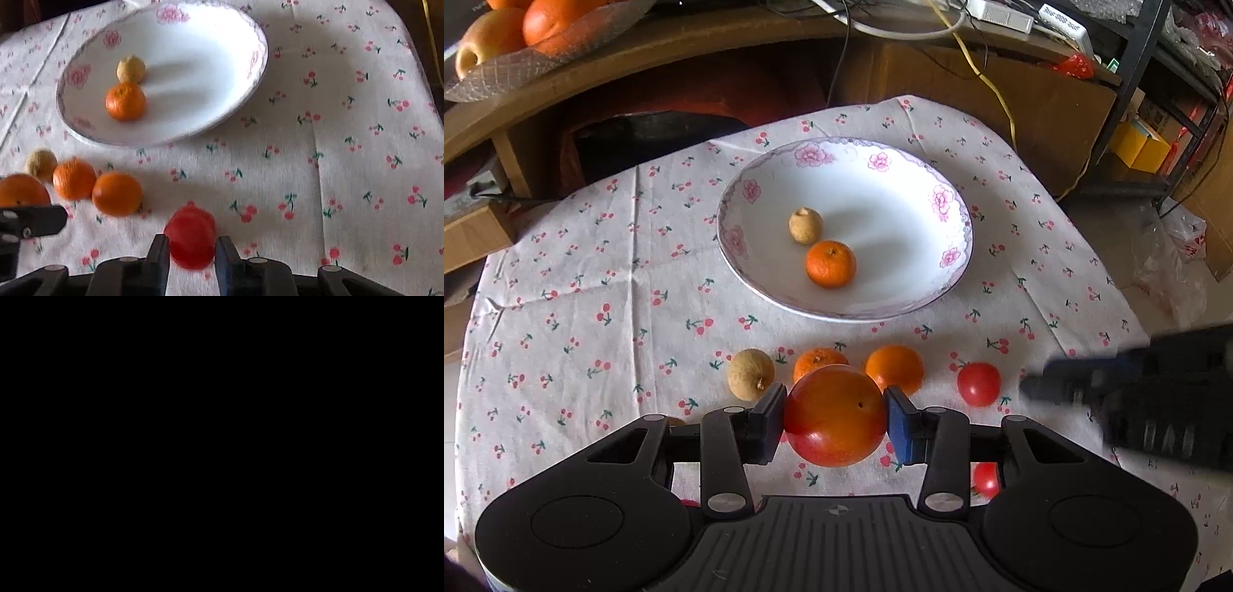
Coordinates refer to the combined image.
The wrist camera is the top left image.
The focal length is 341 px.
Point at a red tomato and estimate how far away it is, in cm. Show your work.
Location: (190, 241)
Endpoints: (182, 206), (202, 269)
Span in the image = √((202 - 182)² + (269 - 206)²) = 66 px
Physical span ≈ 2.9 cm
Depth = focal length × physical span / span in the image = 341 × 2.9 / 66 = 15.0 cm
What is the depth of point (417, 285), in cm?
16.3
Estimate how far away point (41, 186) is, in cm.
19.3
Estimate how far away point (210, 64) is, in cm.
29.2
